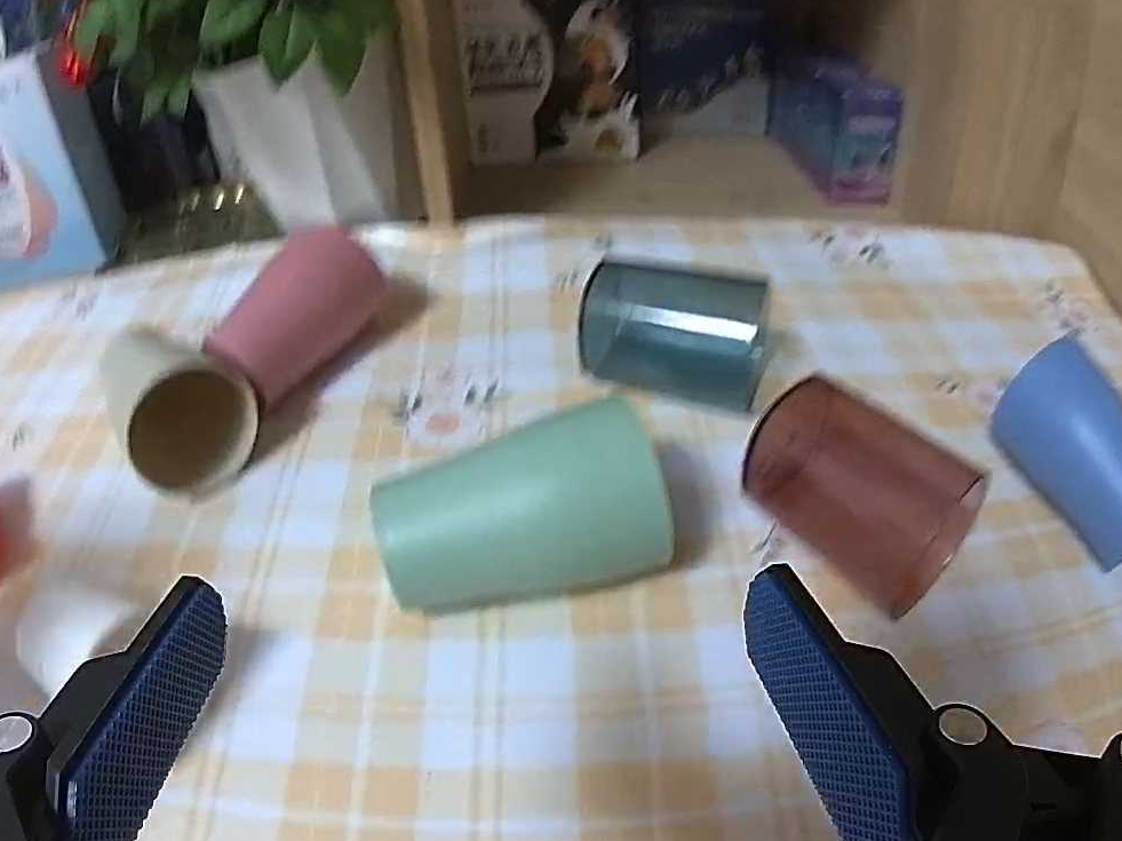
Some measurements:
Turn the picture upside down. Is the green cup at column 556, row 507 now to the left or right of the pink cup at column 320, row 291? left
Suppose the robot is aiming for the blue cup at column 1064, row 425 but is positioned above the green cup at column 556, row 507 by mistake. To fix this, should it move left or right? right
If a function returns true when its first argument is nearer the camera, does `check(the green cup at column 556, row 507, the pink cup at column 320, row 291)` return true? yes
In a mirrored copy of this image, which would be further left, the blue cup at column 1064, row 425 or the pale beige cup at column 181, row 409? the blue cup
For which would a laser rangefinder at the camera measure a longer light flight time: the pink cup at column 320, row 291 or the green cup at column 556, row 507? the pink cup
If this photo were flipped left to right, which half would the pale beige cup at column 181, row 409 appear in, right or left? right
